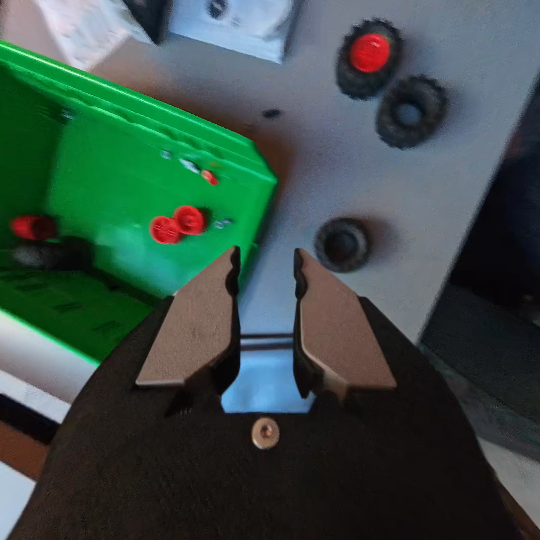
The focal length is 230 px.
Query: Please report the distance between the lens and the point at x=172, y=302. Answer in cm. Leave out the unit.
Result: 9.0
Query: I'd like the distance from the camera to the point at x=144, y=203. Answer in cm. Leave out the unit.
Result: 27.7
Query: Depth estimate for the green bin at x=111, y=179, please. Answer in cm. Leave out the unit.
Result: 27.9
Query: The point at x=515, y=151 closer than 60 cm to the lens? Reply YES or NO.
Result: YES
Query: I want to know how far the rimmed tyre at x=369, y=57 is from the camera. Answer in cm. Leave out the unit.
Result: 21.2
Query: The point at x=521, y=15 is it farther from camera than the point at x=532, y=439? Reply YES or NO.
Result: NO
Query: Which one is closer up, the point at x=68, y=501 or the point at x=422, y=221?
Result: point at x=68, y=501
